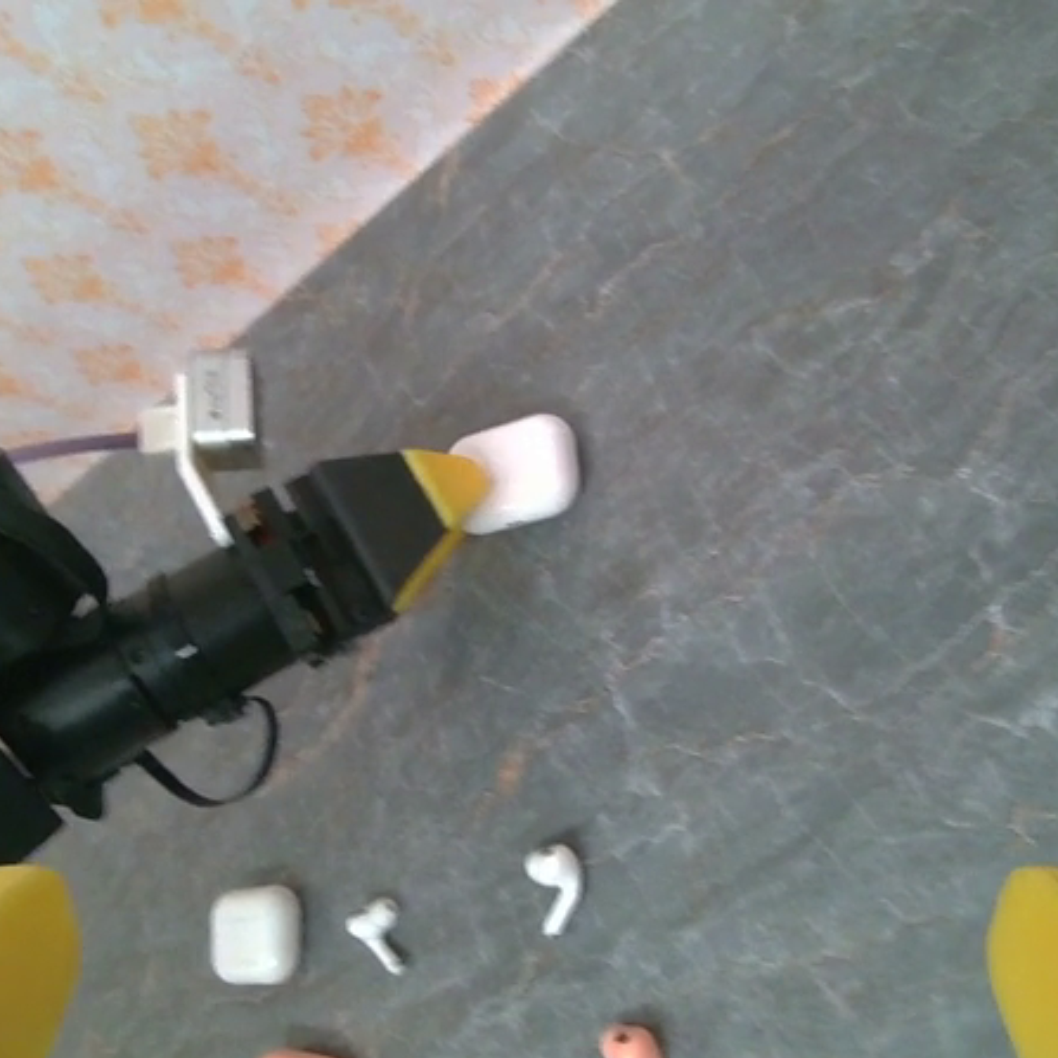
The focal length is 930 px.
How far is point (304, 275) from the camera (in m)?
0.62
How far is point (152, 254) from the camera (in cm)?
59.3
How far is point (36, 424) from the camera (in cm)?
74.6
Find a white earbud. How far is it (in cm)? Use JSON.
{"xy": [552, 865], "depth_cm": 34.3}
